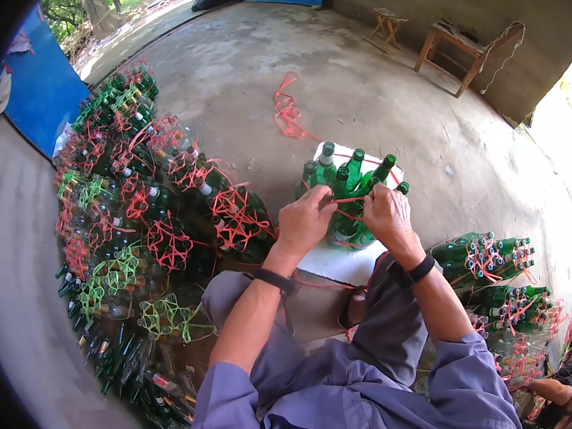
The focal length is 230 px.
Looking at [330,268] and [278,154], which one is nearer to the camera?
[330,268]

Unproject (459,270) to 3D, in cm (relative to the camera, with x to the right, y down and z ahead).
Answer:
(62.6, 20.9, 62.2)

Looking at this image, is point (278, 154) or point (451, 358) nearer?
point (451, 358)

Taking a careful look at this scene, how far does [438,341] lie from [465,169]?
1.136 metres

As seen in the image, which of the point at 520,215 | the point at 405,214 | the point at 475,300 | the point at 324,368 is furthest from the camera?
the point at 520,215

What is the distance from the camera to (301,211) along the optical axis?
1.287ft

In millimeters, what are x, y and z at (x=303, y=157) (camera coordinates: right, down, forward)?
(76, -265, 1015)

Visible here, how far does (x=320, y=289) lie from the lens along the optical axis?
0.811 metres

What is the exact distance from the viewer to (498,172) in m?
0.955

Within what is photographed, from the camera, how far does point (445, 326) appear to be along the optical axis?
0.821 feet

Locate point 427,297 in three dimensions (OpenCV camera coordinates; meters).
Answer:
(0.216, 0.132, 0.282)

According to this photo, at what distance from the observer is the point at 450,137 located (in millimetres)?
1038

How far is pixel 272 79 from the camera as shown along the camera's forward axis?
123.3 cm

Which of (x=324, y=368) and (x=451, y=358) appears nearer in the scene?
(x=451, y=358)

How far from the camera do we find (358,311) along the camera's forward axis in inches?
28.51

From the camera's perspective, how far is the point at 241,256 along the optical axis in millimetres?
737

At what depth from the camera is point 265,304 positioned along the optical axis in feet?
1.139

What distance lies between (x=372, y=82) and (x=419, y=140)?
527mm

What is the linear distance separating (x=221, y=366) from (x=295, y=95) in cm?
129.0

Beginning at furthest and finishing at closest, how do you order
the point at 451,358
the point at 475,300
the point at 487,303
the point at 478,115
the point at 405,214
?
the point at 478,115 → the point at 475,300 → the point at 487,303 → the point at 405,214 → the point at 451,358

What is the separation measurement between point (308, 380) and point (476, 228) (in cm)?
108.0

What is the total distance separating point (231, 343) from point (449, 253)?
816 mm

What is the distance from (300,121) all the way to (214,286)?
37.57 inches
